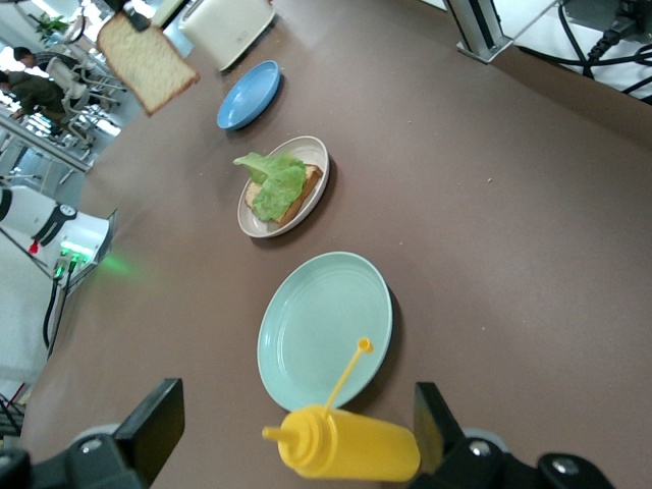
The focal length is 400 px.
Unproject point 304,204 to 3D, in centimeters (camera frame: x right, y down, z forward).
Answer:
(-3.9, -6.6, 62.2)

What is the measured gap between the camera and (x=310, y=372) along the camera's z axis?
18.40 inches

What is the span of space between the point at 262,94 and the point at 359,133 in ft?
1.22

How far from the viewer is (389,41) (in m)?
0.71

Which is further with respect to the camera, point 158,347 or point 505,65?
point 158,347

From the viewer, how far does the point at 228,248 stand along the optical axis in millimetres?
715

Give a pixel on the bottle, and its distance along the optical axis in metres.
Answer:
[351,442], 0.285 metres

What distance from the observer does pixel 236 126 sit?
89.2 centimetres

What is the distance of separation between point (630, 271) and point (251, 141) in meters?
0.72

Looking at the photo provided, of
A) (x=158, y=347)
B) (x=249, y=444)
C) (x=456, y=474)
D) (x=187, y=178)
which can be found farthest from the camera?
(x=187, y=178)

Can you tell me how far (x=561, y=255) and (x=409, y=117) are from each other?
0.31m

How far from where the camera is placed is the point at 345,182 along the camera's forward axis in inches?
23.64

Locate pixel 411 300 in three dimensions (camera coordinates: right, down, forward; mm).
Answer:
(91, 60, 438)

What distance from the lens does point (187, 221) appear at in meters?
0.86

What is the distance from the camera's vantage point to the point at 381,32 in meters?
0.74

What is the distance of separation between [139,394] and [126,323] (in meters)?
0.20

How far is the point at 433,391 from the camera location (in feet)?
0.45

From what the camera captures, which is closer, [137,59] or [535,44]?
[535,44]
